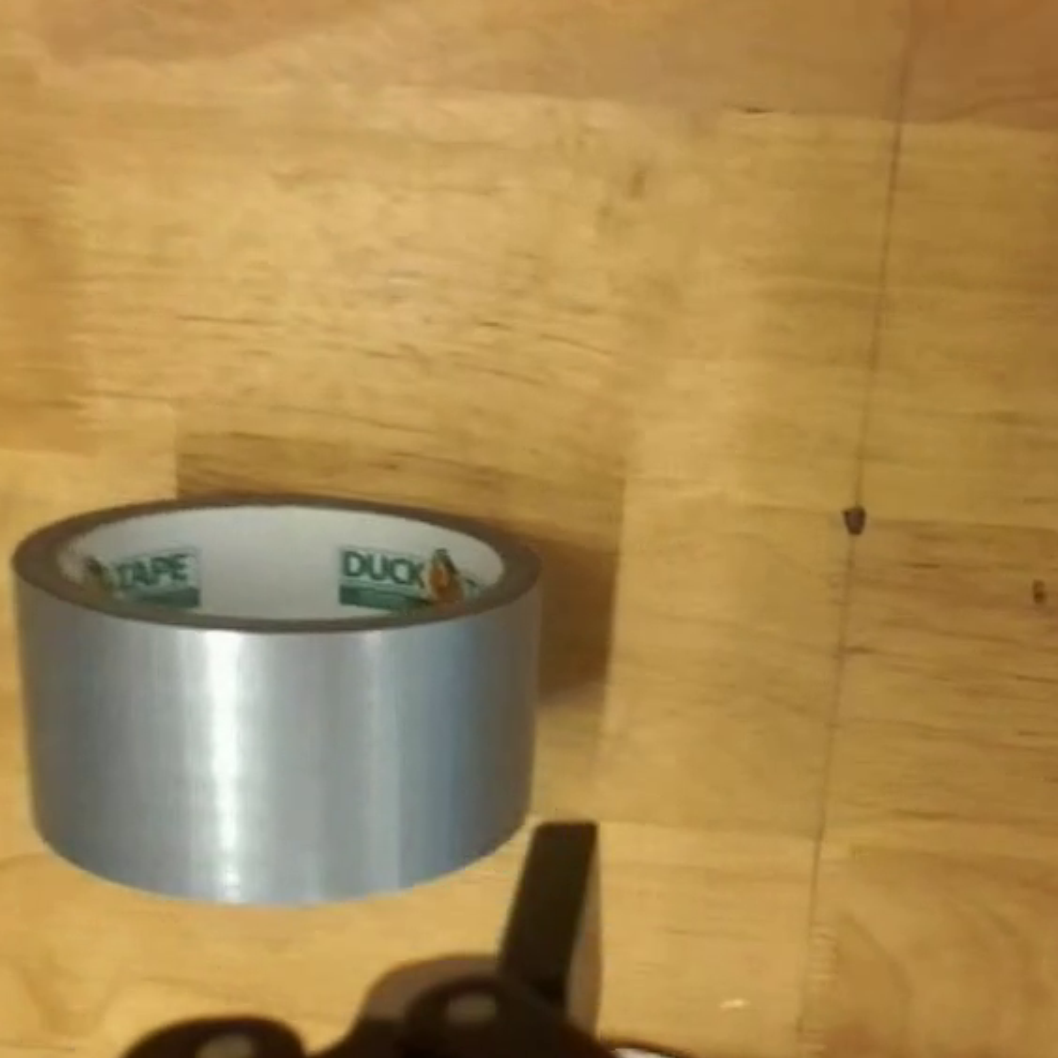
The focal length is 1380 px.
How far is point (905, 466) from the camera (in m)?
0.286
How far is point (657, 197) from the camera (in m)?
0.271
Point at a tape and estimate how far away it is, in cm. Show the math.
Position in the image: (276, 640)
Edge pixels: (23, 700), (535, 700)
Apparent span = 535 - 23 = 512 px
Physical span: about 8.4 cm
Depth = focal length * physical span / apparent span = 1380 * 8.4 / 512 = 22.6 cm
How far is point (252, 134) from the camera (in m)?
0.271
